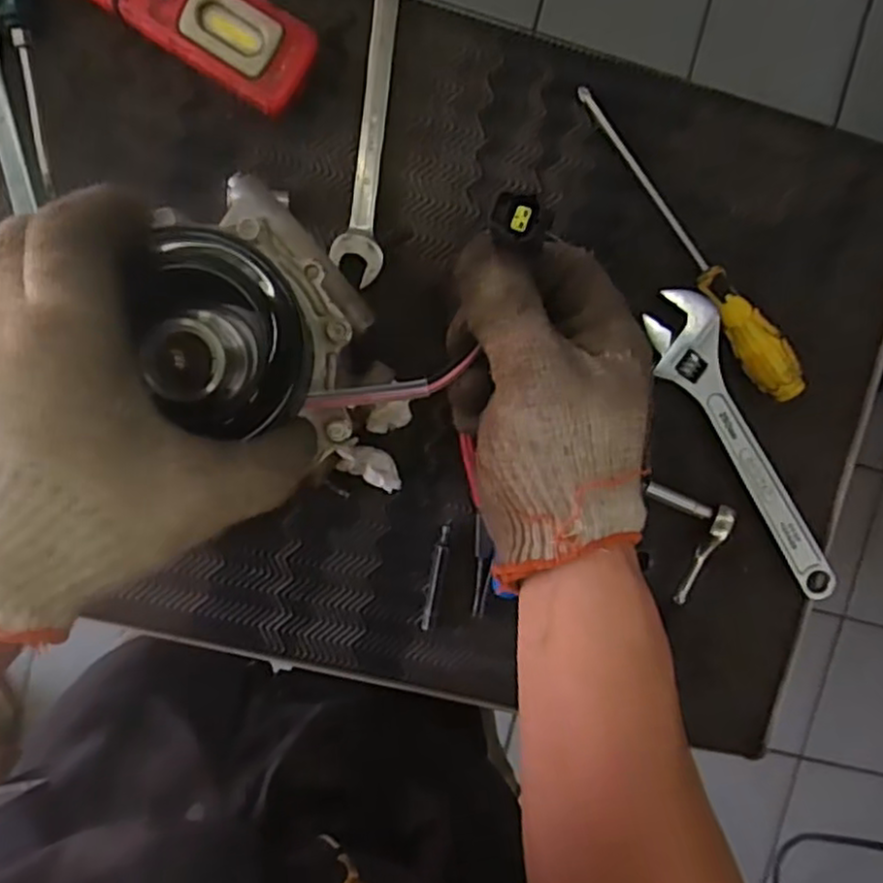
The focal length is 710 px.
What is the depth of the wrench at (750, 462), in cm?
50.2
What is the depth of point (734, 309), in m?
0.464
